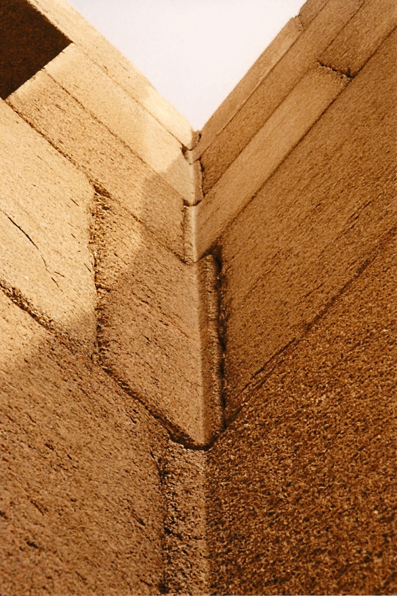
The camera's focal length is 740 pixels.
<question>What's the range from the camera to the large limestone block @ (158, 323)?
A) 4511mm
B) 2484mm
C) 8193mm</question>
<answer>A</answer>
